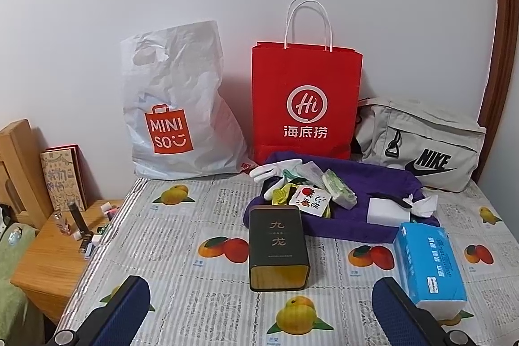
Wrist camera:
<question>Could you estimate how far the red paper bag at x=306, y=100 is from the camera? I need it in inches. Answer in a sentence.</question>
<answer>The red paper bag at x=306, y=100 lies at roughly 21.5 inches from the camera.</answer>
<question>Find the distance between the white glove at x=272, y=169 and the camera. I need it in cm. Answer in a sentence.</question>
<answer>The white glove at x=272, y=169 has a depth from the camera of 55.0 centimetres.</answer>
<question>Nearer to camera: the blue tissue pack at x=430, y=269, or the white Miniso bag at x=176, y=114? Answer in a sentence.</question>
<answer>Between the blue tissue pack at x=430, y=269 and the white Miniso bag at x=176, y=114, the one more in the foreground is the blue tissue pack.</answer>
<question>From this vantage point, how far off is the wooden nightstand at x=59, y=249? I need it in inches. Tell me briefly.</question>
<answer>The depth of the wooden nightstand at x=59, y=249 is 25.1 inches.</answer>
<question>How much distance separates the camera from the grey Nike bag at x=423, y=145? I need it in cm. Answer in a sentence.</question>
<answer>The grey Nike bag at x=423, y=145 appears at a camera distance of 54.3 centimetres.</answer>
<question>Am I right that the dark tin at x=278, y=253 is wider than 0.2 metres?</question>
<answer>no</answer>
